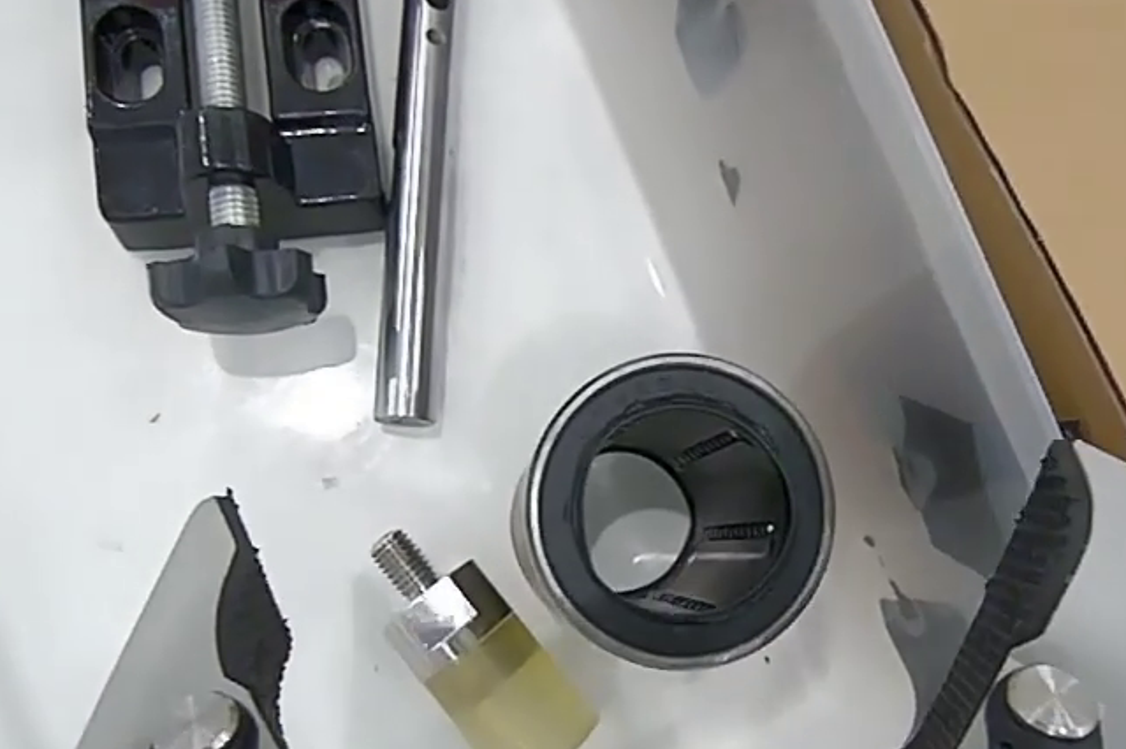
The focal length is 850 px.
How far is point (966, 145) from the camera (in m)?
0.114
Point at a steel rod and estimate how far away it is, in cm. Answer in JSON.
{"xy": [421, 116], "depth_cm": 19.5}
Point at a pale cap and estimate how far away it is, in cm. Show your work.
Pixel: (481, 661)
Endpoints: (428, 688), (516, 616)
Apparent size = √((516 − 428)² + (688 − 616)²) = 114 px
Physical size ≈ 2.3 cm
Distance = focal length × physical size ÷ apparent size = 850 × 2.3 ÷ 114 = 17.1 cm
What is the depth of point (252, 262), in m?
0.160
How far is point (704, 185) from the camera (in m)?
0.185
